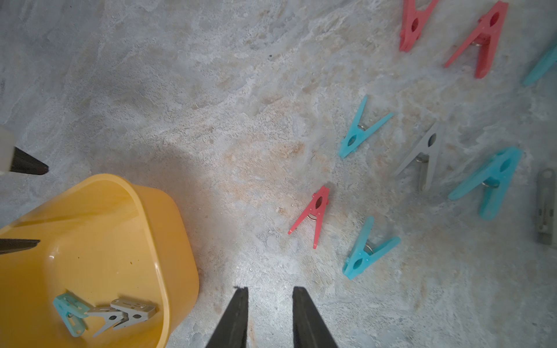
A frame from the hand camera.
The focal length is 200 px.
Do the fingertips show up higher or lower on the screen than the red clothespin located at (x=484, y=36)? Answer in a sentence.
The fingertips are lower in the photo.

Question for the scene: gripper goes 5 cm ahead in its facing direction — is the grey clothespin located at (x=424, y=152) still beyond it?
Yes

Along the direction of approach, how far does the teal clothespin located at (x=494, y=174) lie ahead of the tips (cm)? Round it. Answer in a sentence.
Along the gripper's pointing direction, the teal clothespin located at (x=494, y=174) lies ahead of the fingertips by 8 cm.

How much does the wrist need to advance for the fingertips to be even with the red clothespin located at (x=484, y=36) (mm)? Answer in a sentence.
The axial distance from the jaws to the red clothespin located at (x=484, y=36) is 136 mm.

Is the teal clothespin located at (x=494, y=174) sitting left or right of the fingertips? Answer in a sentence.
Relative to my fingers, the teal clothespin located at (x=494, y=174) is on my right.

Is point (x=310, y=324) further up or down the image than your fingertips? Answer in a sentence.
Point (x=310, y=324) is further down in the image.

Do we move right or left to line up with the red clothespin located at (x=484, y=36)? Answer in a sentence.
Relative to the gripper, the red clothespin located at (x=484, y=36) is on the right.

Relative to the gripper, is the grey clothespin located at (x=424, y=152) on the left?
No

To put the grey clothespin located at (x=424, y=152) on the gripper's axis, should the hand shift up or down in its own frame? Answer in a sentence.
In the gripper frame, the vertical direction toward the grey clothespin located at (x=424, y=152) is up.

